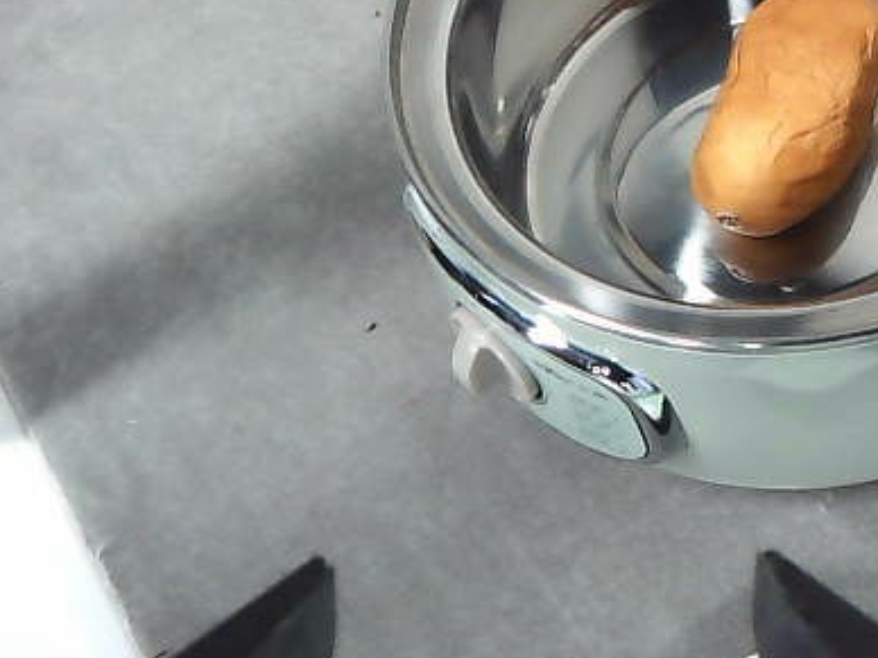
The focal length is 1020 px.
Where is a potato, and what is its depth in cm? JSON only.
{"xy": [793, 102], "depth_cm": 32.4}
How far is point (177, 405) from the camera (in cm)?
45.3
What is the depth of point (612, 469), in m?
0.40
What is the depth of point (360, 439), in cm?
42.5
